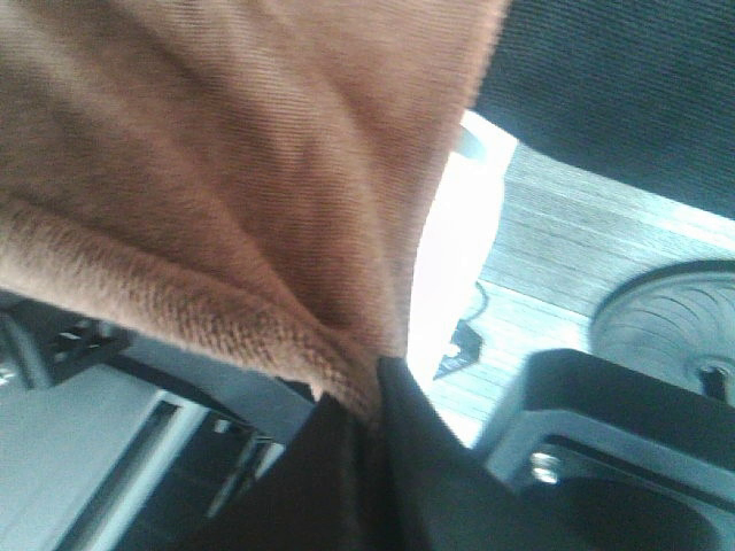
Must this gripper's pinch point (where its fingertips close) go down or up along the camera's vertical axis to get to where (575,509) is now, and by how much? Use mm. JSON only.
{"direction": "down", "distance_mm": 48}

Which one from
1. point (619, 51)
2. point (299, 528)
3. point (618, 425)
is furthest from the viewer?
point (618, 425)

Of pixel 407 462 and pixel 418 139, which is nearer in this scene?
pixel 407 462

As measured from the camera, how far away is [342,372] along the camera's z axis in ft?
0.345

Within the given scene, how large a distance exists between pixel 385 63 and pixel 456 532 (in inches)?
4.81

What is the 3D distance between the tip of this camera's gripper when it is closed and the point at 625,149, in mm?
91

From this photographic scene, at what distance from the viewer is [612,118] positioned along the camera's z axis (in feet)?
0.463

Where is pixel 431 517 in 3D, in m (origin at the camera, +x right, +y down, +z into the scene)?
(0.007, 0.030, 0.066)

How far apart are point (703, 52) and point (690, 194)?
3.9cm

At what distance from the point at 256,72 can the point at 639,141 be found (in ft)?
0.321

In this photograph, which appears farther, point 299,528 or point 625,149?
point 625,149

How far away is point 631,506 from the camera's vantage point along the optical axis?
0.602ft

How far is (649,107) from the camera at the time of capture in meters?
0.136

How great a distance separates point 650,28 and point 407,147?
6.1cm

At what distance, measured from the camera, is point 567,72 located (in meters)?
0.139

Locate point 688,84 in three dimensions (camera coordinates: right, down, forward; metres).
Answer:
(0.072, -0.038, 0.130)

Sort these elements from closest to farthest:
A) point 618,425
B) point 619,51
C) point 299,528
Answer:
1. point 299,528
2. point 619,51
3. point 618,425

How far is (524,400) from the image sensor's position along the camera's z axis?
197 millimetres

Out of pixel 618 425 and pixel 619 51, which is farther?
pixel 618 425

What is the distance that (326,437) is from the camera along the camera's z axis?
86mm

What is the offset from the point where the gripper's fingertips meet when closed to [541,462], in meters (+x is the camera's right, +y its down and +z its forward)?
(0.060, 0.040, 0.080)

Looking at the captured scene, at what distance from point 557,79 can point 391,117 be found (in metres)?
0.042

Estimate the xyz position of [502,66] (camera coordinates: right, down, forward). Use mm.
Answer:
(34, -48, 146)

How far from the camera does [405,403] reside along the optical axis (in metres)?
0.097

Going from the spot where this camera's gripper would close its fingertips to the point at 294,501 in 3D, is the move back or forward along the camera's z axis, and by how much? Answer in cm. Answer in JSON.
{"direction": "back", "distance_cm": 5.0}

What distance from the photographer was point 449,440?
8.6 cm
